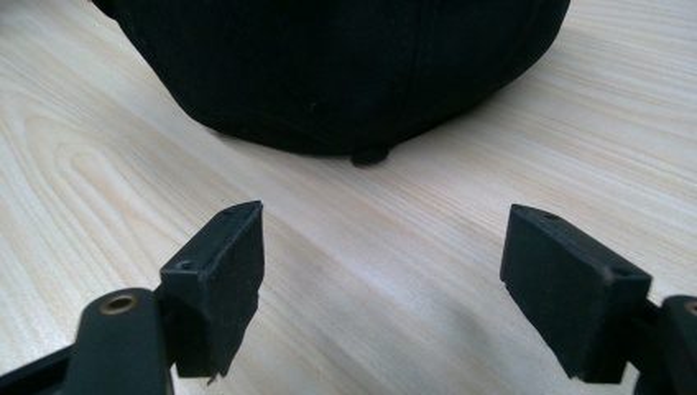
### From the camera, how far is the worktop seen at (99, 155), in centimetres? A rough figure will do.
17 cm

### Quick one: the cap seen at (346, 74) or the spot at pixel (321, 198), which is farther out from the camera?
The spot at pixel (321, 198)

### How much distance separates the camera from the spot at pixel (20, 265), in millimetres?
138 mm

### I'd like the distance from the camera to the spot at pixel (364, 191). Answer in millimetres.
147 mm

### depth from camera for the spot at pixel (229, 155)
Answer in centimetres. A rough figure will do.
17 cm

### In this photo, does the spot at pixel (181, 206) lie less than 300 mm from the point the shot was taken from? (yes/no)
Yes

